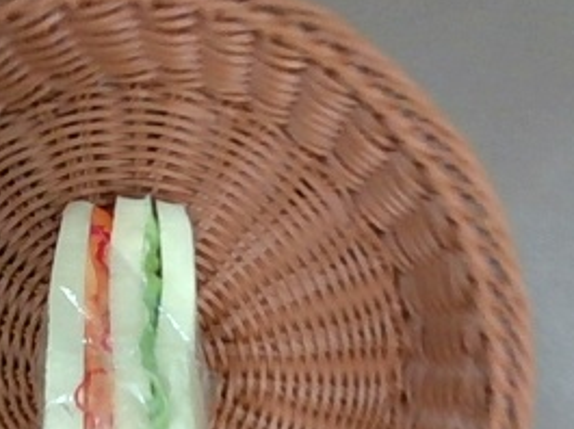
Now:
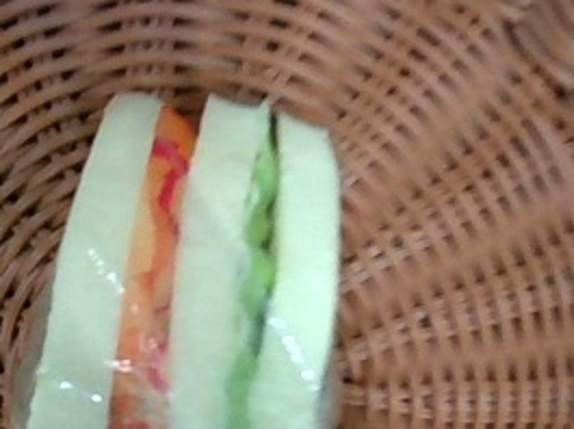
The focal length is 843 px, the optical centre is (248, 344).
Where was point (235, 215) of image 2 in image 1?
[137, 259]
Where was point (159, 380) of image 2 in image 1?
[107, 346]
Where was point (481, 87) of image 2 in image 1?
[273, 163]
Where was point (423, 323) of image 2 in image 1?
[262, 301]
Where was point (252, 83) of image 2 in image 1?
[142, 182]
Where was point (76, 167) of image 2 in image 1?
[54, 245]
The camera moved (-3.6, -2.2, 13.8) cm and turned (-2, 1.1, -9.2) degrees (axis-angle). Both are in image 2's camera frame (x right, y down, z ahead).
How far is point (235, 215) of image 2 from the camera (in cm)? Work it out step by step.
In image 1: (137, 259)
Lens distortion: small
With the camera's turn undone = (137, 259) rotated by (2, -1.1, 9.2) degrees = (138, 211)
Disparity in x = 138 - 235 = -97 px
Pixels from centre = 138 - 248 = -110 px
Depth = (focal length * move right - pixels from centre * move ahead) / disparity = (843 * (-3.6) - (-110) * 13.8) / (-97) = (-3034.8 - (-1518)) / (-97) = -1516.8 / (-97) = 15.6 cm
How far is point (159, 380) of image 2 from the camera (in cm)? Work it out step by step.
In image 1: (107, 346)
Lens distortion: small
With the camera's turn undone = (107, 346) rotated by (2, -1.1, 9.2) degrees = (94, 293)
Disparity in y = 293 - 380 = -87 px
Pixels from centre = 293 - 344 = -51 px
Depth = (focal length * move down - pixels from centre * move ahead) / disparity = (843 * (-2.2) - (-51) * 13.8) / (-87) = (-1854.6 - (-703.8)) / (-87) = -1150.8 / (-87) = 13.2 cm
